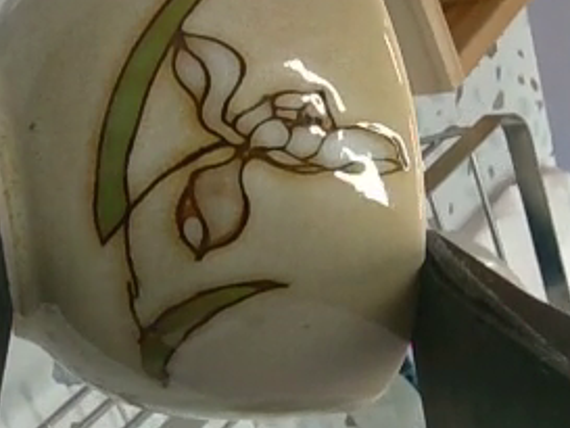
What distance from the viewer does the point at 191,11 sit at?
0.408 feet

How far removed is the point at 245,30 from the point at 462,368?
58 millimetres

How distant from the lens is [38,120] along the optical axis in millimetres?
131

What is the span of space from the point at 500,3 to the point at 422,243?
1.398 feet

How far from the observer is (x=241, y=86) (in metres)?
0.124

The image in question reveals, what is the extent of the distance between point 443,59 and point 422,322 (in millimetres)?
353

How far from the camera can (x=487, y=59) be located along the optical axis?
61.6cm

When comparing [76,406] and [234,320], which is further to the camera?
[76,406]

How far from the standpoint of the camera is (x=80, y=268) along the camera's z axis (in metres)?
0.131

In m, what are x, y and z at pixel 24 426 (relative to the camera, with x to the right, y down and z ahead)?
(-0.106, 0.086, 0.333)

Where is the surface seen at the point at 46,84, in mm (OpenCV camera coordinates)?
(-39, -21, 130)

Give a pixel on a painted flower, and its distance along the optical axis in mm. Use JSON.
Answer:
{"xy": [201, 159], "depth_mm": 124}

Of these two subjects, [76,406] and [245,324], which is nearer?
[245,324]

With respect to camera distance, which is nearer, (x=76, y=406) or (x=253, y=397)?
(x=253, y=397)

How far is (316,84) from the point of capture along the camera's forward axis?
12.5 cm

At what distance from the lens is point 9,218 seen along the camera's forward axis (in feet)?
0.441

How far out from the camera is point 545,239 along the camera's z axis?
0.440 meters
